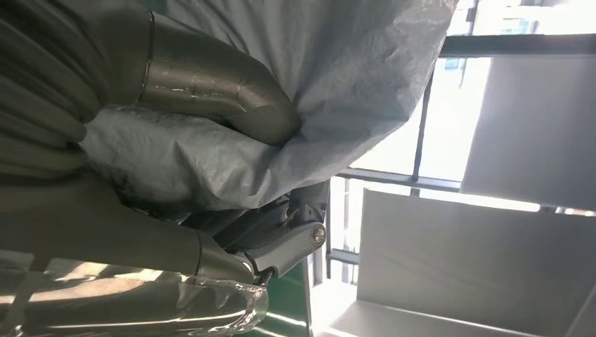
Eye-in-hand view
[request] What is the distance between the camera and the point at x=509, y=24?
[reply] It's 187.8 centimeters away.
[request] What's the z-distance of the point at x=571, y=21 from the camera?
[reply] 174.4 centimeters or so.
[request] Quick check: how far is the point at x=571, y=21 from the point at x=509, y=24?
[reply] About 29.9 centimeters, straight-line.
